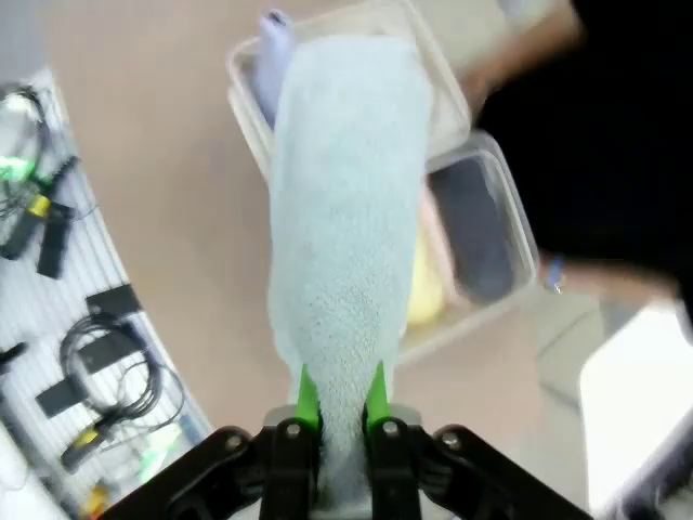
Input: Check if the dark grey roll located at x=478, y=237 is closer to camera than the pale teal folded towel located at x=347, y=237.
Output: Nope
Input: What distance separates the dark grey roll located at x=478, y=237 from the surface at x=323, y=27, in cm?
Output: A string stretched from the dark grey roll located at x=478, y=237 to the surface at x=323, y=27 would measure 35.4 centimetres.
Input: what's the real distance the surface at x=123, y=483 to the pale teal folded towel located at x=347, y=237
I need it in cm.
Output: The straight-line distance between the surface at x=123, y=483 and the pale teal folded towel located at x=347, y=237 is 87.3 centimetres.
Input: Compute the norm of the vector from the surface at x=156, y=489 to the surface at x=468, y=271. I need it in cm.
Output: The surface at x=468, y=271 lies at a distance from the surface at x=156, y=489 of about 50.2 centimetres.
